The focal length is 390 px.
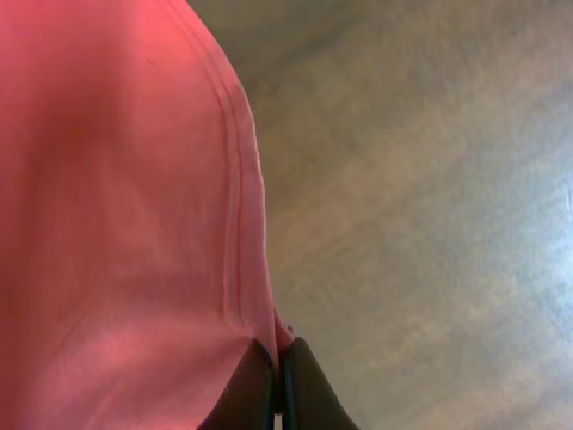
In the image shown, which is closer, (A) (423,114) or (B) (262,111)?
(A) (423,114)

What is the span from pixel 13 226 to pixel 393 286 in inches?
9.37

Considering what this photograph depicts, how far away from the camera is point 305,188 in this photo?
0.241m

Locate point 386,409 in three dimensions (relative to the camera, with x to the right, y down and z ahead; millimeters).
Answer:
(65, 126, 251)

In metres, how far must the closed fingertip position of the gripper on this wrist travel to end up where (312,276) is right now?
0.155

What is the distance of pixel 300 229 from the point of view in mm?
246

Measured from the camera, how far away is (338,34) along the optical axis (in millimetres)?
222

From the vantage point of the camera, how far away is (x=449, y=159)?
0.219 m

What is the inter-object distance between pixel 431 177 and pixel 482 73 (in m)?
0.061

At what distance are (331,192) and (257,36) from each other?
0.105m

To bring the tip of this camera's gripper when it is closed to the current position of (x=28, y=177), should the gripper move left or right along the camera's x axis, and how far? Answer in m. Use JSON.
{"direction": "left", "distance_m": 0.158}

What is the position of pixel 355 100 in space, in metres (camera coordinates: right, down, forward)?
(0.040, -0.066, 0.226)

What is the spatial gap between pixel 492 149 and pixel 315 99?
102 mm

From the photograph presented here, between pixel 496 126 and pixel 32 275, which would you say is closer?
pixel 496 126

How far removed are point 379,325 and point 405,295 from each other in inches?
1.01

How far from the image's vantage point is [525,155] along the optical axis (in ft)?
0.688

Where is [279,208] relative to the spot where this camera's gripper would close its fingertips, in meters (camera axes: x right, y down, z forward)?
(-0.002, -0.039, 0.152)

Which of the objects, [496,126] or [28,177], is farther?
[28,177]

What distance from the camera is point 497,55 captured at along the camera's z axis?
206 millimetres

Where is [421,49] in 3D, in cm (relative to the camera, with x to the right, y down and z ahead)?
(7.5, -9.1, 21.4)

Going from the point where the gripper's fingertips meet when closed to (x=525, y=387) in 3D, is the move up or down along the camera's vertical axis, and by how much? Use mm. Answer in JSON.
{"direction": "down", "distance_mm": 67}

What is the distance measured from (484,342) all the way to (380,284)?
6.8 centimetres

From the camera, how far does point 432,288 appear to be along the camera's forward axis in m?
0.233

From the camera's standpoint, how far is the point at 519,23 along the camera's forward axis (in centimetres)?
20.1

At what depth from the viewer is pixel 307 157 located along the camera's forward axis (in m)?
0.237
